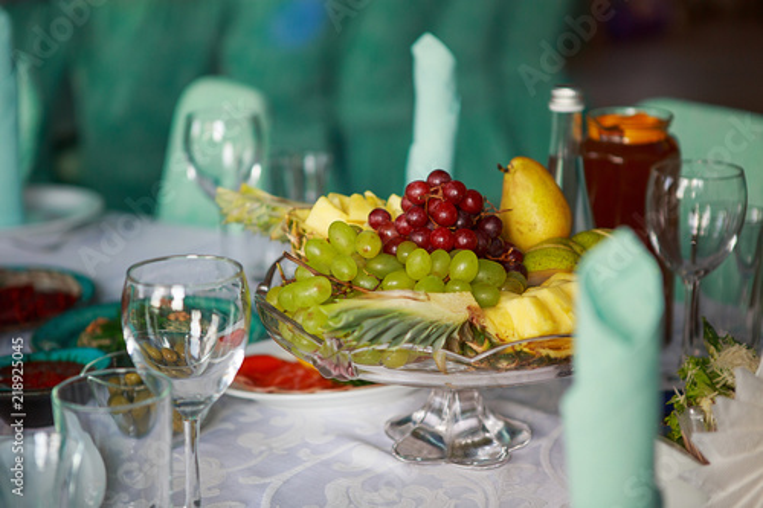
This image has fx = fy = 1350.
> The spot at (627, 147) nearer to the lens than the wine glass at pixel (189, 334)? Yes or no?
no
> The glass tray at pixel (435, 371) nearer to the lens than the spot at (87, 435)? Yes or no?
no
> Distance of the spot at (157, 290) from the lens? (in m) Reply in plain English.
Along the camera's viewing axis, the spot at (157, 290) is 1.124 m out.
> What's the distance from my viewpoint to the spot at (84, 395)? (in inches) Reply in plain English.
The distance between the lens and the spot at (84, 395) is 42.2 in.
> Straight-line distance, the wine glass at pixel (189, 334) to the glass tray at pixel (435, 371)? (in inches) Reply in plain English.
As the crow flies, the wine glass at pixel (189, 334) to the glass tray at pixel (435, 371) is 8.6 in.
